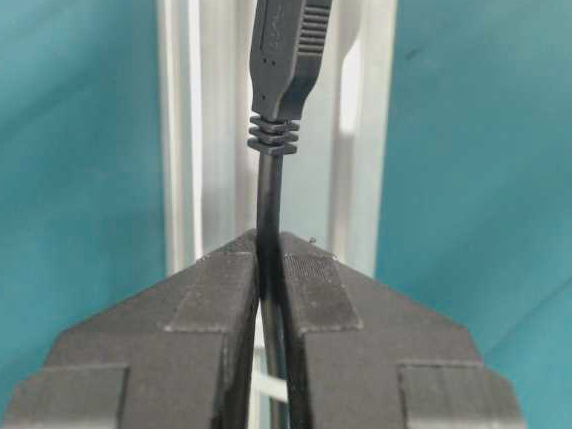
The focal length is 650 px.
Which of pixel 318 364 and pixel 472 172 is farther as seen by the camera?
pixel 472 172

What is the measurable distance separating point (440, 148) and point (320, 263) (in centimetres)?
12.3

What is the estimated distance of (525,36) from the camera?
0.24 meters

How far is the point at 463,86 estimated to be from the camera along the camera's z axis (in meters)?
0.23

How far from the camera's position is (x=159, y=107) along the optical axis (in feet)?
0.60

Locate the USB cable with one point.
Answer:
(271, 206)

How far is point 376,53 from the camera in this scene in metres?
0.18

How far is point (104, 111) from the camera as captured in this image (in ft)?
0.58

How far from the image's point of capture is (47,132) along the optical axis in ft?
0.56

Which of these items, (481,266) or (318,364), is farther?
(481,266)

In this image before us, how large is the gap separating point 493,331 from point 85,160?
0.19 m

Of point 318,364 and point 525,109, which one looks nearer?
point 318,364

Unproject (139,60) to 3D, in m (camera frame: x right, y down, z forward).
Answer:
(-0.040, -0.042, 0.176)

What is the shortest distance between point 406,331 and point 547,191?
7.80 inches

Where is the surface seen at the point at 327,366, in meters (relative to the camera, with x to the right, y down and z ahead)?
(0.005, 0.020, 0.085)

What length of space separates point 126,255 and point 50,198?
28 millimetres

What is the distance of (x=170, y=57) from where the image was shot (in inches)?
6.85

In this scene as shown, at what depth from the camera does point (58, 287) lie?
0.18m
